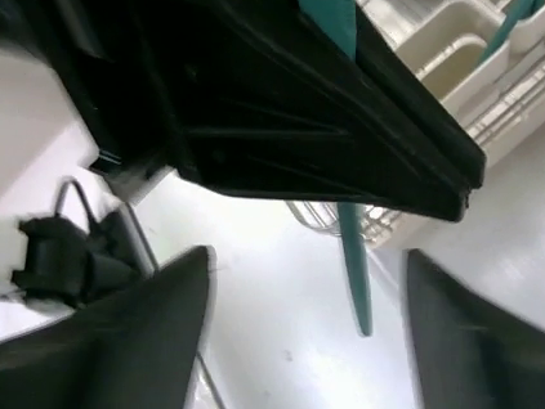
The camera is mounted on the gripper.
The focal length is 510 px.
- Is point <445, 12> nearer the camera than point <202, 223>, or is it the reverse? Format: JSON
- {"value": "point <445, 12>"}
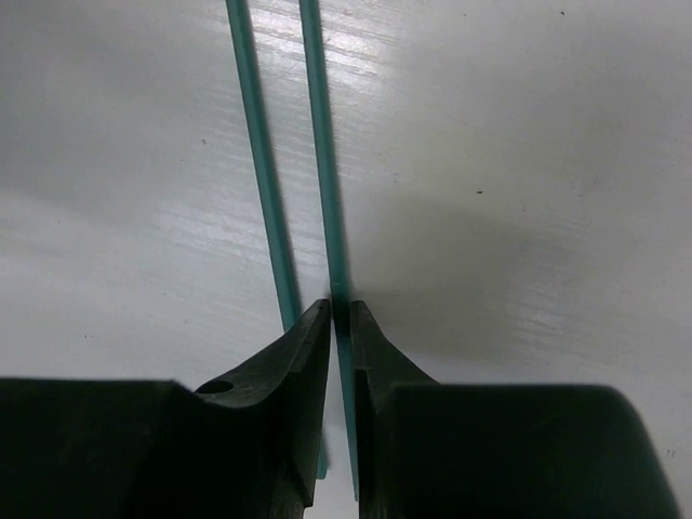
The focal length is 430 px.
- Is point <447, 294> nearer the camera than point <535, 136>, or is it the reverse? Format: JSON
- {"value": "point <535, 136>"}
